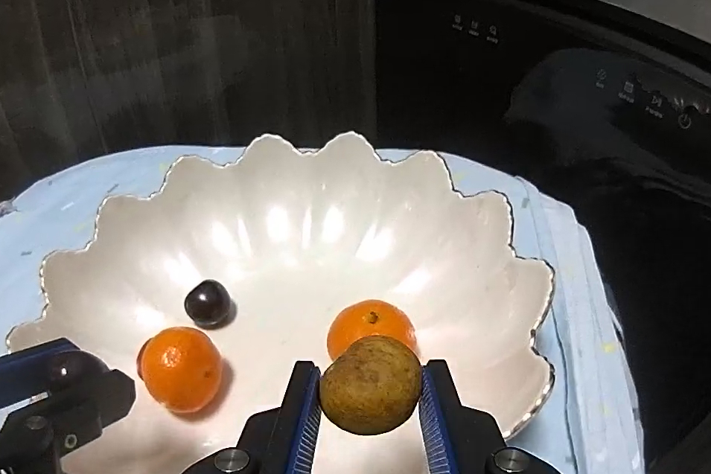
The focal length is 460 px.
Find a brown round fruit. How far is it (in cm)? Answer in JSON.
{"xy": [368, 394], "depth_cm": 10.5}
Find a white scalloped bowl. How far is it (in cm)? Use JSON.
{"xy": [302, 236], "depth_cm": 31.8}
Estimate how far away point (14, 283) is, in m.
0.30
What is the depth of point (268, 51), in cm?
57.8
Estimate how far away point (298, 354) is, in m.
0.26
